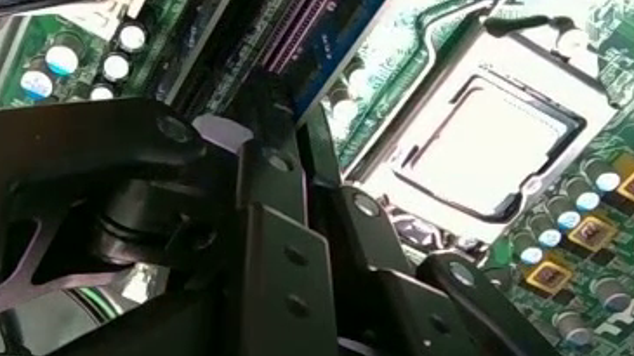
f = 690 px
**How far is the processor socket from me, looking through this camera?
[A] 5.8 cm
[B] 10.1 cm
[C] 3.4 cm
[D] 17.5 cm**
D

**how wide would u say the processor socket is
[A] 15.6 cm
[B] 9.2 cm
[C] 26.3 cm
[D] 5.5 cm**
D

